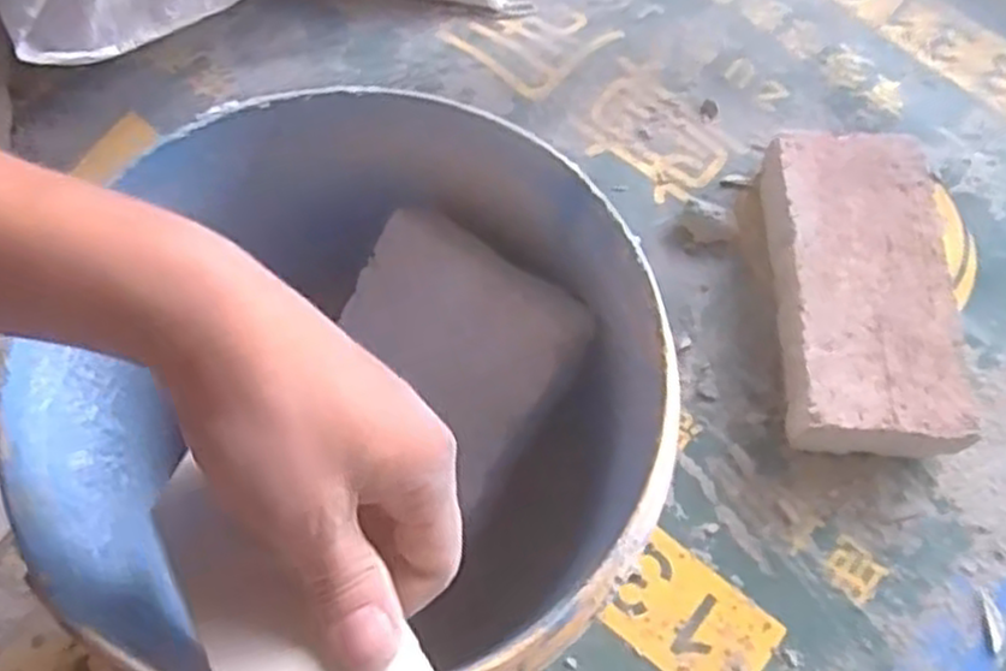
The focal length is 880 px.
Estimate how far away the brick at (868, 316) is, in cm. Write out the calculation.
Edges: (847, 135), (886, 456)
True span ≈ 21.4 cm
Span in the image = √((886 - 847)² + (456 - 135)²) = 323 px
Distance from the camera = focal length × true span / span in the image = 880 × 21.4 / 323 = 58.3 cm
